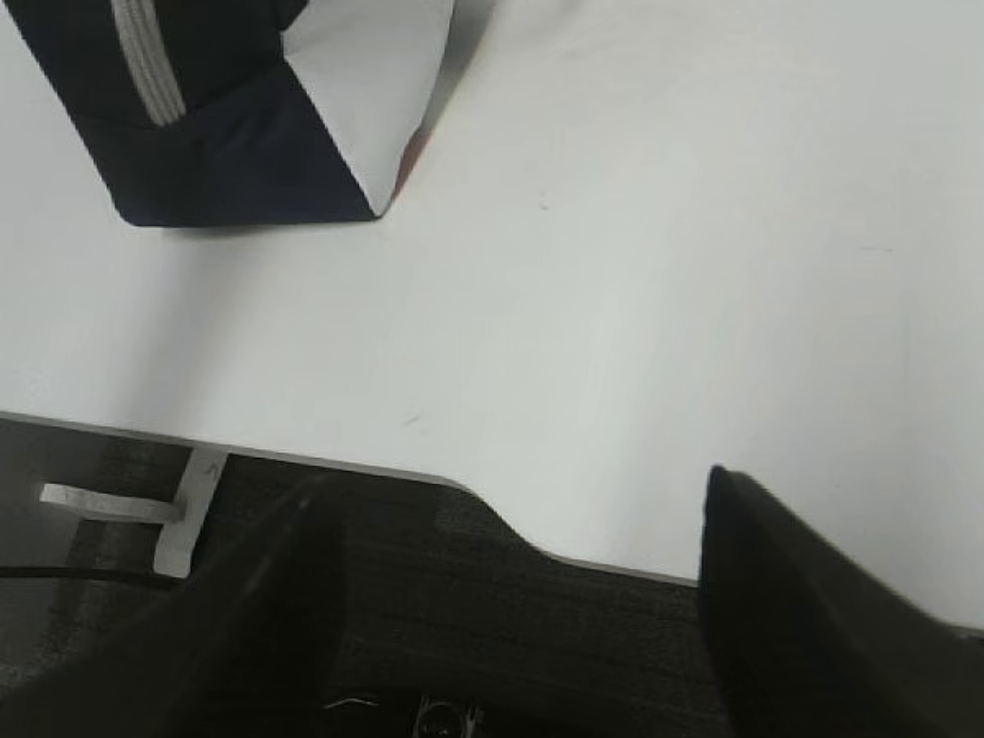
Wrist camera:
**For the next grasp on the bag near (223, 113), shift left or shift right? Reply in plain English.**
The bag near (223, 113) is positioned to the gripper's left.

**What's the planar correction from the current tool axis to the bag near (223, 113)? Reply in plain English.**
In the gripper's own frame, pointing the fingers straight at the bag near (223, 113) calls for a shift of 126 mm to the left and 25 mm up.

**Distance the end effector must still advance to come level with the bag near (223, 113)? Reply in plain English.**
Only counting the approach direction, the bag near (223, 113) is forward of the fingertip plane by 276 mm.

